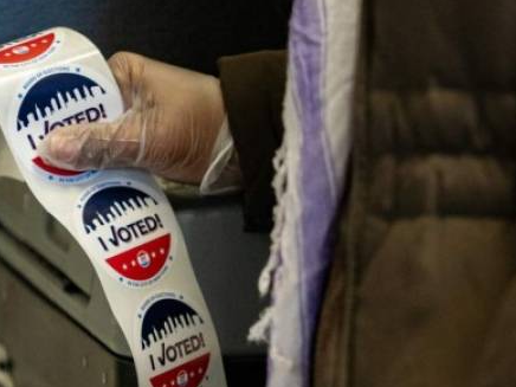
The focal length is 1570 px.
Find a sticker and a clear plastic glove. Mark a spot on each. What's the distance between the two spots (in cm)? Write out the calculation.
Sticker: at (58, 111), depth ≈ 77.9 cm
Clear plastic glove: at (147, 123), depth ≈ 80.6 cm
Difference across the image ≈ 4.2 cm
Depth difference = 80.6 - 77.9 = 2.7 cm
Distance = √(difference across the image² + depth difference²) = √(4.2² + 2.7²) = 5.0 cm
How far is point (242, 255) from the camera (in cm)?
82.7
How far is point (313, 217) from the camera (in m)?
0.676
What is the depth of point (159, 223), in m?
0.793
